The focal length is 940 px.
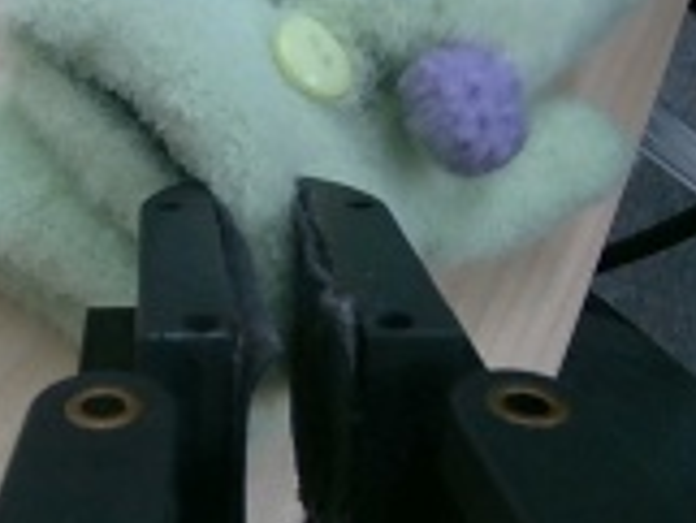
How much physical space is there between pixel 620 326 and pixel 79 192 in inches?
9.74

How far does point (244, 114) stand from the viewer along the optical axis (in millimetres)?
95

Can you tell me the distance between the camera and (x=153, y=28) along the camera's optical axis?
94mm

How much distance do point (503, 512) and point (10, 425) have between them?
3.32 inches

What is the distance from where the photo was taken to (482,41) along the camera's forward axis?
0.399 feet

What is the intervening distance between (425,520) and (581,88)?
0.504 feet

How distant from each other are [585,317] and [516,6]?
0.187 metres

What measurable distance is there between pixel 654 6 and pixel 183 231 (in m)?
0.185

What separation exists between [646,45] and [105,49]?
0.164m

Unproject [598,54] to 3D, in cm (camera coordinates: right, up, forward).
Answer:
(5.4, 4.6, 21.6)

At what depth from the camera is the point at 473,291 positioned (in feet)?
0.555

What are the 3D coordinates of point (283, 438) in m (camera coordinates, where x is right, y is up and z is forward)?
(-0.010, -0.025, 0.135)

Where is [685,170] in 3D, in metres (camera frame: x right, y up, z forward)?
(0.390, 0.111, 1.191)

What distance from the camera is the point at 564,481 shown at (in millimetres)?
56

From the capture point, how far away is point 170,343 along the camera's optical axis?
2.60 inches

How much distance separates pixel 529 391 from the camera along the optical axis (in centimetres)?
6.4

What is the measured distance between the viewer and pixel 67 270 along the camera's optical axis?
95 mm

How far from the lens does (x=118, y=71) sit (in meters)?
0.093
